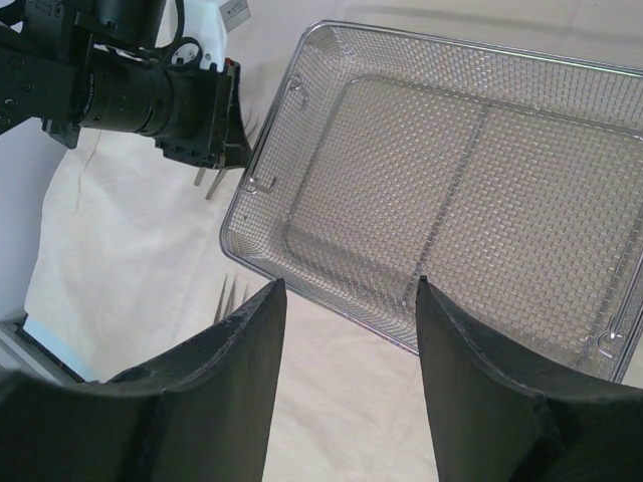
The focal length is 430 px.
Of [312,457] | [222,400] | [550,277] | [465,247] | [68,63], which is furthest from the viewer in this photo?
[312,457]

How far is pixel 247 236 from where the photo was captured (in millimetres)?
451

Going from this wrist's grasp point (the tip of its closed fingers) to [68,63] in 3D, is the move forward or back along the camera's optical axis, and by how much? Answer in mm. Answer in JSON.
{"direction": "forward", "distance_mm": 134}

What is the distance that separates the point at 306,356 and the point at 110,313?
0.965 ft

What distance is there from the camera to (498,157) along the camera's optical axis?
1.252 feet

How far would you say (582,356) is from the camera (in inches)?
12.74

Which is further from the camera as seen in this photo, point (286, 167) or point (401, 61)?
point (286, 167)

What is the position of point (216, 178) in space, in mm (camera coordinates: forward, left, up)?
(530, 124, 75)

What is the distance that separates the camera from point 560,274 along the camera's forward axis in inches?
13.45

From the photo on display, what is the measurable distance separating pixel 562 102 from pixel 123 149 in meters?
0.552

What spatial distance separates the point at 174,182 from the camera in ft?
1.856

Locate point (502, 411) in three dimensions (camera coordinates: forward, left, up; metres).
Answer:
(0.063, -0.027, -0.025)

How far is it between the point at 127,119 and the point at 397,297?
0.269 meters

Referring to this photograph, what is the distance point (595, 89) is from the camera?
1.053 feet

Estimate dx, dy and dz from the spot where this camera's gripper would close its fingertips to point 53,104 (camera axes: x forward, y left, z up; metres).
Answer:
(0.133, 0.177, 0.102)

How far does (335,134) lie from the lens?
46.7 centimetres

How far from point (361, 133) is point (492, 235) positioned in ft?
0.568

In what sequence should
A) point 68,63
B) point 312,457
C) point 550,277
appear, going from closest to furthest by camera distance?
point 68,63 < point 550,277 < point 312,457

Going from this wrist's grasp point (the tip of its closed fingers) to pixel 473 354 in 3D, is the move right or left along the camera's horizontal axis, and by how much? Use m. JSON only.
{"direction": "right", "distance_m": 0.020}

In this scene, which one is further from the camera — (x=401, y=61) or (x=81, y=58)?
(x=401, y=61)

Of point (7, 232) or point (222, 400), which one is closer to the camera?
point (222, 400)

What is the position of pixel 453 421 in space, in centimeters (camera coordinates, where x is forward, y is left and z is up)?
(9.2, -2.9, -3.9)

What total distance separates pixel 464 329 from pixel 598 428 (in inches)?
2.13

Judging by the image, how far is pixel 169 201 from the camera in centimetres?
56.2

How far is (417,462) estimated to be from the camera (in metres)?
0.368

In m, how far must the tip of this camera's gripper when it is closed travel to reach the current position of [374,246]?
0.278

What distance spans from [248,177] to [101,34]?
0.169 metres
